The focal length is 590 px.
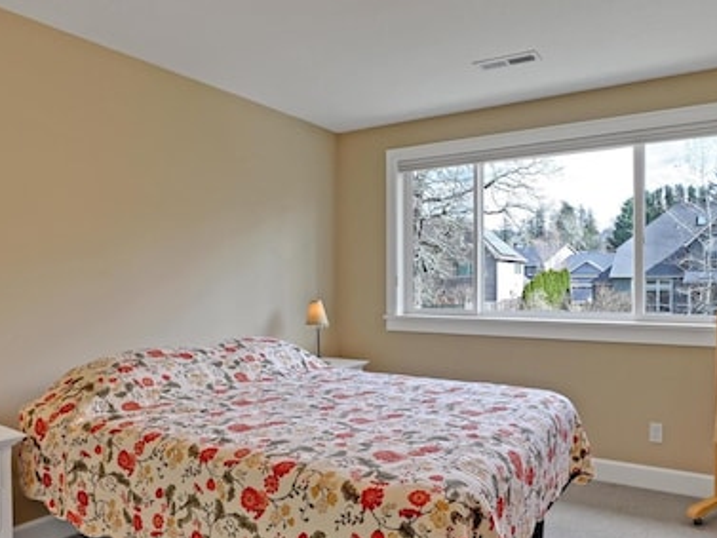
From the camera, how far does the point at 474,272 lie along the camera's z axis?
4.32 meters

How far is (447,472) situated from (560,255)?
2.56 metres

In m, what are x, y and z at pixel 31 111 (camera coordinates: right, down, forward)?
(-1.57, -0.76, 2.93)

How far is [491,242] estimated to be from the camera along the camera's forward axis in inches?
168

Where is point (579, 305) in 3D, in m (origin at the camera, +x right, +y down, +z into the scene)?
(1.49, 0.24, 3.85)

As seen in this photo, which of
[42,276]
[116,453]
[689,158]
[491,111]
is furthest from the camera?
[491,111]

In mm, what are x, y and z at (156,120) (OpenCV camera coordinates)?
(-1160, -857, 3478)

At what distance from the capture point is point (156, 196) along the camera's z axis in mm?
3465

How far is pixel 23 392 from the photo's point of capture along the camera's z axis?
286 centimetres

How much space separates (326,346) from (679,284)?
2.67 meters

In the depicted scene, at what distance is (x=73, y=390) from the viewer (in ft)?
8.80

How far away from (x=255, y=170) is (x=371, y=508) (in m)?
2.92

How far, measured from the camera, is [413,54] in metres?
3.21

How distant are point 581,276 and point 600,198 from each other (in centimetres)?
53

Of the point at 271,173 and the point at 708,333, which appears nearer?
the point at 708,333

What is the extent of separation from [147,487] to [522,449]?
1.39 metres

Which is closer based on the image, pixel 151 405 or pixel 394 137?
pixel 151 405

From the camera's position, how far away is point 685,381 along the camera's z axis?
3.39 meters

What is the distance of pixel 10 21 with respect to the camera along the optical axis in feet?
9.34

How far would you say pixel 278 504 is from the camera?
1829 millimetres

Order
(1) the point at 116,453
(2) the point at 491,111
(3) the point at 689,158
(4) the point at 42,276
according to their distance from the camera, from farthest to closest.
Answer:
(2) the point at 491,111 → (3) the point at 689,158 → (4) the point at 42,276 → (1) the point at 116,453

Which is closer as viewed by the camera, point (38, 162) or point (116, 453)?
point (116, 453)

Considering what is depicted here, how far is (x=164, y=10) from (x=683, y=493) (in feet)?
12.6
